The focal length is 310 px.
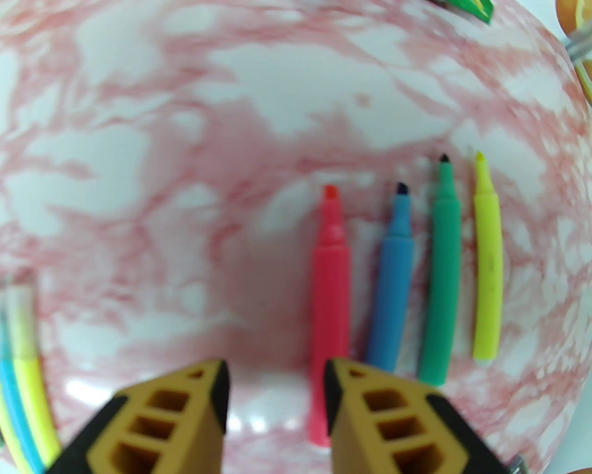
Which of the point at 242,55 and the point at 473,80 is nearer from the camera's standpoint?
the point at 242,55

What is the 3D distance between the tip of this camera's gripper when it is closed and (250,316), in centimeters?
3.8

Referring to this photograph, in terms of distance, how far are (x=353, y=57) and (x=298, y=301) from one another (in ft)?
0.419

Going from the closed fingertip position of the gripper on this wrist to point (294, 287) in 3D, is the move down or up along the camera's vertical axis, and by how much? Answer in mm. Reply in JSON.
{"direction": "up", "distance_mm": 23}

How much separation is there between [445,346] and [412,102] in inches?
5.03

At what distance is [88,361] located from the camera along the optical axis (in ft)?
0.363

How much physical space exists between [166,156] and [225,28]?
0.254 feet

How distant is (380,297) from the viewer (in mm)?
123

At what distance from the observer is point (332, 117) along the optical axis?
13.9 cm

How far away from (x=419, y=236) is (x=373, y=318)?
0.153 feet

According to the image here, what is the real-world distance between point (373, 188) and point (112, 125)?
12.6 centimetres

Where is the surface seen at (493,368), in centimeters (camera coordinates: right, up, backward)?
(13.8, -9.2, -14.0)

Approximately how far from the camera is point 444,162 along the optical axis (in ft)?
0.452

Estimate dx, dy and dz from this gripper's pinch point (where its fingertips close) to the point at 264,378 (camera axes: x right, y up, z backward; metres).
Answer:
(-0.008, -0.018, -0.032)

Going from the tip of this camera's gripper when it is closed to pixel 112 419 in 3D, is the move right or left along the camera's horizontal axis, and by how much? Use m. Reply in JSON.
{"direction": "left", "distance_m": 0.039}

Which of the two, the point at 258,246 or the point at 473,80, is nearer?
the point at 258,246

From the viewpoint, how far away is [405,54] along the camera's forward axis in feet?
0.496

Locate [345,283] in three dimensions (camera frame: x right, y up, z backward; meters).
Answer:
(0.027, -0.023, -0.118)

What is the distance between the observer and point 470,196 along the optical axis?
14.7cm

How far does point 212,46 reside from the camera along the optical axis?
134 mm

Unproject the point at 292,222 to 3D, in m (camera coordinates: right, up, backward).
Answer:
(0.006, 0.001, -0.131)

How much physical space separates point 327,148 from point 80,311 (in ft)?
0.444

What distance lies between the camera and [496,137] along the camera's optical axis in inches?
6.16

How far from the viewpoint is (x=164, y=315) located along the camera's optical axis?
119mm

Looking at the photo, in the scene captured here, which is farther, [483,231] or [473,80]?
[473,80]
